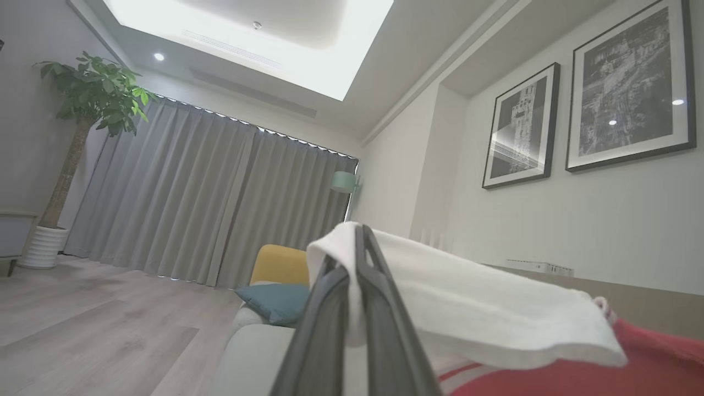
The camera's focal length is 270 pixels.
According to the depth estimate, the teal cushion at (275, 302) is 1.45 meters from the camera.
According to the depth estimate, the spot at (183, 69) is 3.14 meters from the camera.
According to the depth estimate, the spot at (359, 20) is 2.00 meters from the camera.
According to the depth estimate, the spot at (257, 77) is 2.97 meters from the camera.
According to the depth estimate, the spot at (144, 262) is 3.00 meters from the camera.
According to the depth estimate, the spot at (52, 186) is 2.33 meters from the camera.
